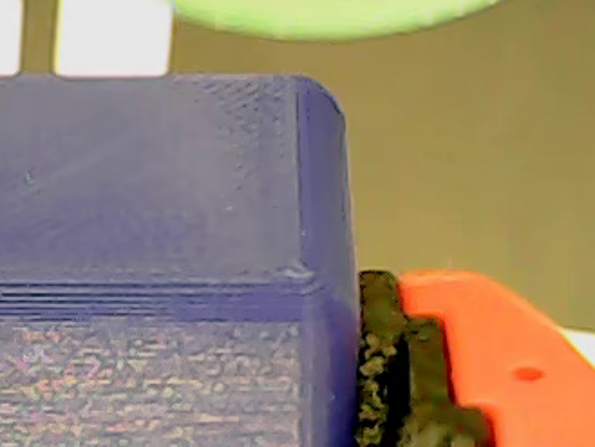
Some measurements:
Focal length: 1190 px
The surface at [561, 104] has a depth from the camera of 6 inches.
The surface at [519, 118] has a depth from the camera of 6 inches.
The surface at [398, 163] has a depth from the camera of 6 inches.
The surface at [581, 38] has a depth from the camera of 6 inches.
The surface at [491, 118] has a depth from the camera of 6 inches.
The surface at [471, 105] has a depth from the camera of 6 inches.
